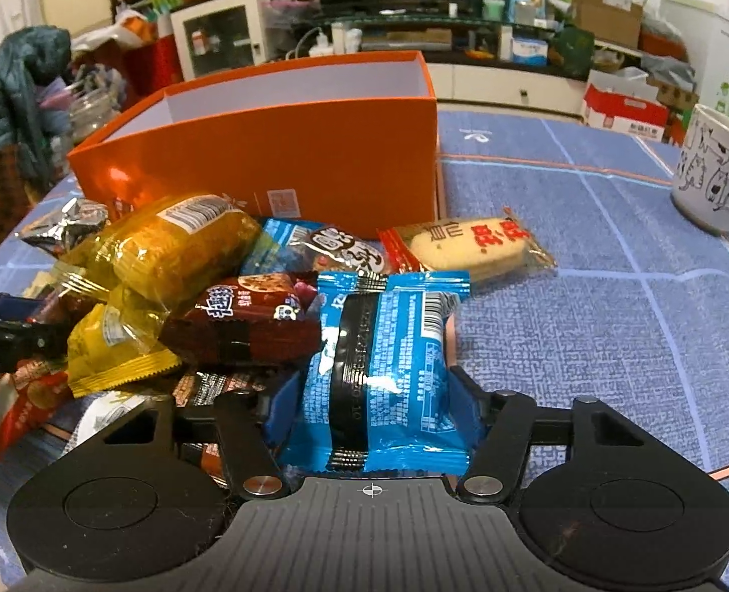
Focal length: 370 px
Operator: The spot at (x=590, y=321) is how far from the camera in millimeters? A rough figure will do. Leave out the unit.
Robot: 194
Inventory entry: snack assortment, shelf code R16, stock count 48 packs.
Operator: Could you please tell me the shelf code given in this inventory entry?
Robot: The shelf code is R16.
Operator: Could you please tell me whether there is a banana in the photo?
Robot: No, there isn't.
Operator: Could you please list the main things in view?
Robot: Wrapped snacks, an open box, a cup, a cloth-covered table and a gripper
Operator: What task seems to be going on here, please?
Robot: Picking up packaged snacks
